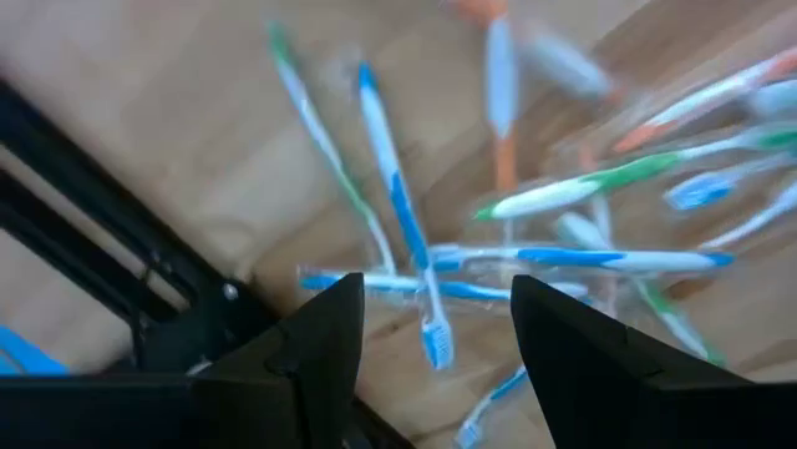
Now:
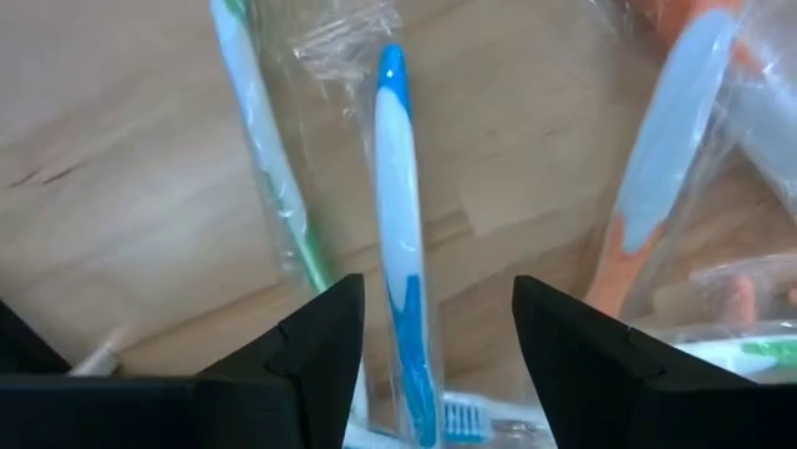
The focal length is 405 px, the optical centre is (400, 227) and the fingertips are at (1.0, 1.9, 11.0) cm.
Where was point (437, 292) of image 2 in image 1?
[417, 192]
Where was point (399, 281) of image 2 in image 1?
[388, 177]
